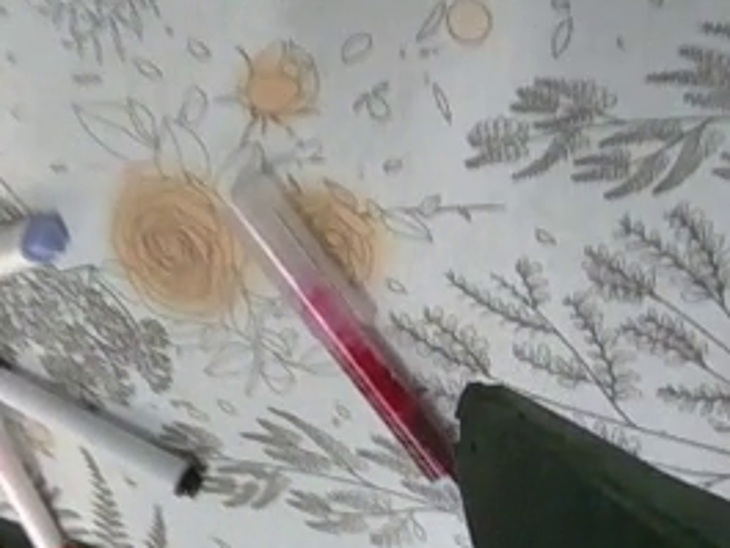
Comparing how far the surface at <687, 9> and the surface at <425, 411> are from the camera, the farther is the surface at <425, 411>.
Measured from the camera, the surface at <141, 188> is 0.301 meters away.
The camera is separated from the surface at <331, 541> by 0.326 meters.
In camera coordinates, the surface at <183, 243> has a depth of 0.303 meters.
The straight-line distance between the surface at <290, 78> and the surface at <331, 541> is 0.128 meters.
